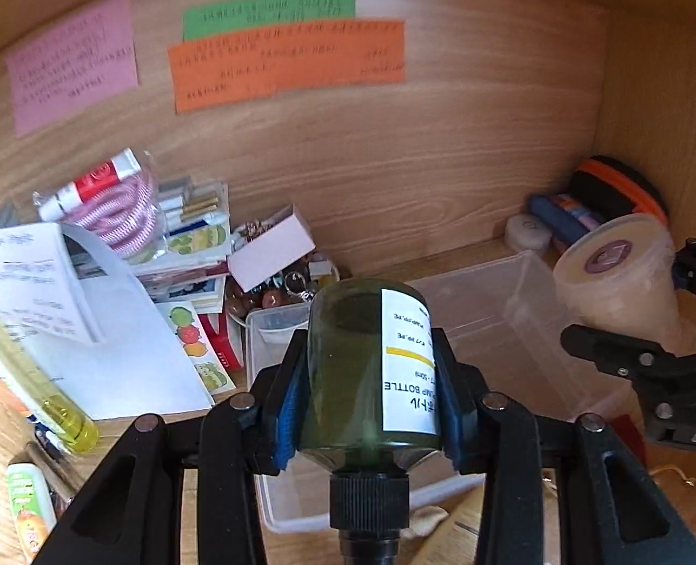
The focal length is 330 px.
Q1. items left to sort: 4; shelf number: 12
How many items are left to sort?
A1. There are 4 items left to sort.

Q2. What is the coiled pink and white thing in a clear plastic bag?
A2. A cord or rope

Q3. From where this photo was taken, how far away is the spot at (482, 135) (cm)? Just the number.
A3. 32.1

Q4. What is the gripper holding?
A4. The gripper is holding a dark green pump bottle upside down.

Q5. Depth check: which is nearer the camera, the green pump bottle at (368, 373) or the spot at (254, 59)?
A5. green pump bottle at (368, 373)

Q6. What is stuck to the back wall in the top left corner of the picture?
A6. A pink paper note

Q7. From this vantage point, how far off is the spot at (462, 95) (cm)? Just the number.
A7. 28.5

